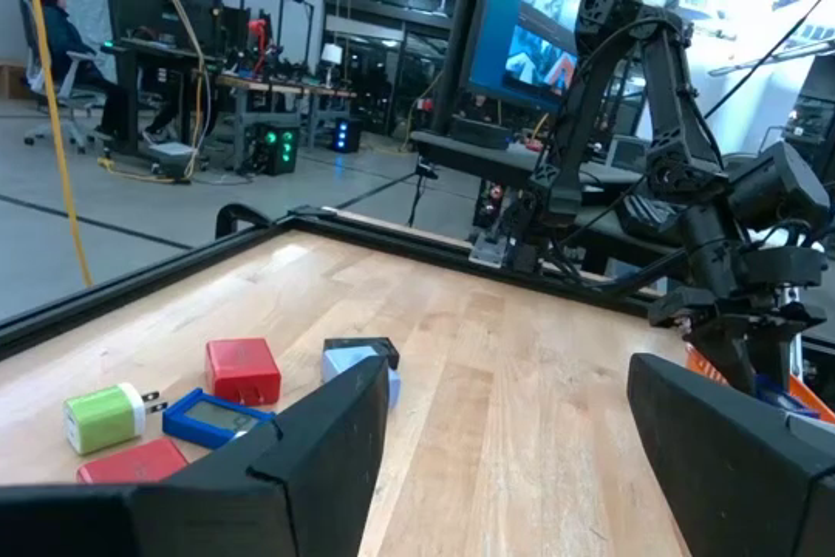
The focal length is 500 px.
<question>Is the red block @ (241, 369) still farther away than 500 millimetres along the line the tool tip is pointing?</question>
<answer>Nope.</answer>
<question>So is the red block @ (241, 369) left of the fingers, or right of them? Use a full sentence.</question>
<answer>To reach the red block @ (241, 369), the hand has to go left.</answer>
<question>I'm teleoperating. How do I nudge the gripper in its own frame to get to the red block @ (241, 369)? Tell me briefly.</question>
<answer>Go 171 millimetres left, 128 millimetres down and 226 millimetres forward.</answer>
